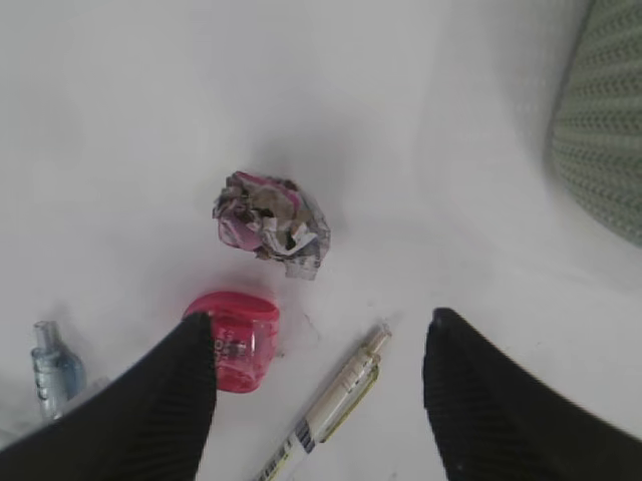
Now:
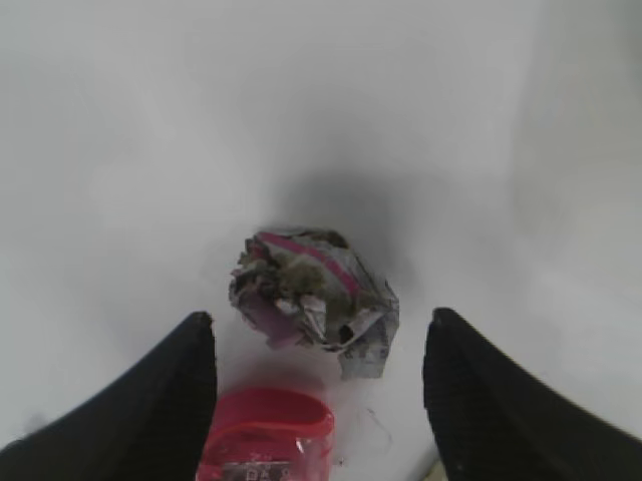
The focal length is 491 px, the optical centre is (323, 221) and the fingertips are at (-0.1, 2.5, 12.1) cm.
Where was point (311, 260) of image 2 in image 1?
[271, 186]
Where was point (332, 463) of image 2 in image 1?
[276, 353]
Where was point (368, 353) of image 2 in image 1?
[306, 262]
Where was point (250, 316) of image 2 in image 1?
[226, 225]
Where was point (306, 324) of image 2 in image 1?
[265, 242]
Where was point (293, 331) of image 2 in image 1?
[254, 239]
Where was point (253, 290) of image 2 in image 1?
[230, 208]
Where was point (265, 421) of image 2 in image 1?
[231, 307]
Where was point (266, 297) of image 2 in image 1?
[238, 216]
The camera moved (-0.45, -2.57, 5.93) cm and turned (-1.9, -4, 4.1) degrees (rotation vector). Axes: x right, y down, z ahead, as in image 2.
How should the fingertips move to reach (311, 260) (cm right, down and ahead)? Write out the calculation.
Same point in image 1: (271, 186)
Lens distortion: small
Without the rotation = (271, 186) rotated by (1.9, 4, -4.1) degrees = (302, 172)
Shift in y = 172 - 260 = -88 px
Pixels from centre = 172 - 221 = -49 px
Depth = (focal length * move down - pixels from centre * move ahead) / shift = (491 * (-2.57) - (-49) * 5.93) / (-88) = (-1261.87 - (-290.57)) / (-88) = -971.3 / (-88) = 11.0 cm
Right of the camera = (x - centre x) * depth / focal length = (311 - 323) * 11.0 / 491 = -0.3 cm
Down from the camera = (y - centre y) * depth / focal length = (260 - 221) * 11.0 / 491 = 0.9 cm
Offset = (right, down, depth) - fingertips = (-0.3, 0.9, 11.0) - (-0.1, 2.5, 12.1) = (-0.2, -1.6, -1.1) cm
Between the fingers? no
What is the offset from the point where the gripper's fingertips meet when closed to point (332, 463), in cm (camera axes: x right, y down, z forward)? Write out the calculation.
Same point in image 1: (276, 353)
Lens distortion: small
Without the rotation = (276, 353) rotated by (1.9, 4, -4.1) degrees = (319, 337)
Shift in y = 337 - 463 = -126 px
Pixels from centre = 337 - 221 = 116 px
Depth = (focal length * move down - pixels from centre * move ahead) / shift = (491 * (-2.57) - 116 * 5.93) / (-126) = (-1261.87 - 687.88) / (-126) = -1949.75 / (-126) = 15.5 cm
Right of the camera = (x - centre x) * depth / focal length = (332 - 323) * 15.5 / 491 = 0.3 cm
Down from the camera = (y - centre y) * depth / focal length = (463 - 221) * 15.5 / 491 = 7.6 cm
Offset = (right, down, depth) - fingertips = (0.3, 7.6, 15.5) - (-0.1, 2.5, 12.1) = (0.4, 5.1, 3.4) cm
Between the fingers? no
